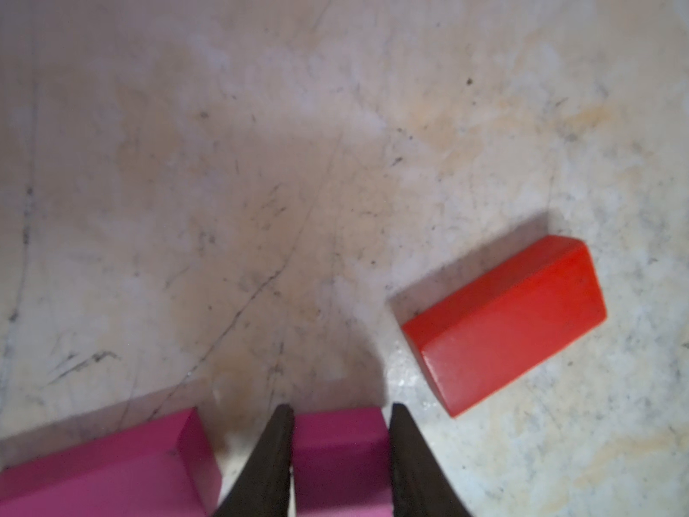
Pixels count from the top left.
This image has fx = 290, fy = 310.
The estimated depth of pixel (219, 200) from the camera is 0.08 m.
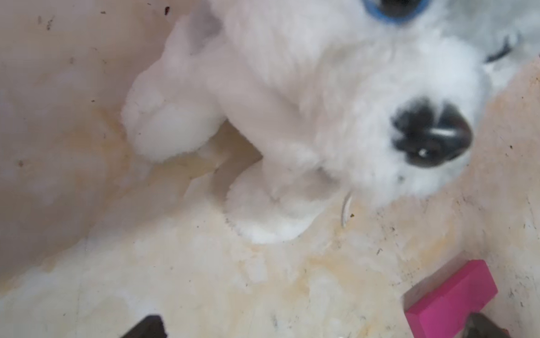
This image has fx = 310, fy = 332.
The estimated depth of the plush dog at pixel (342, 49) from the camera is 0.07 m.
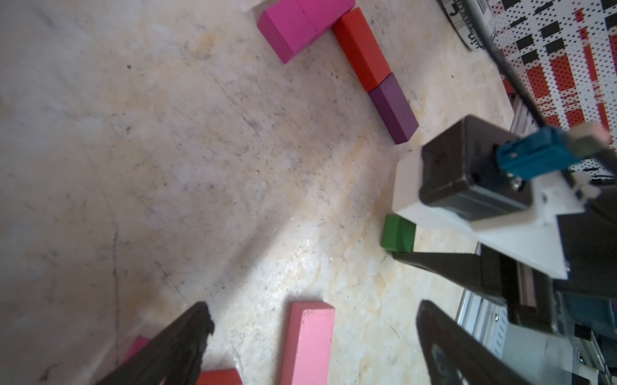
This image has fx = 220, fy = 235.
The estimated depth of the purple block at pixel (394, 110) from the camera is 0.21 m.
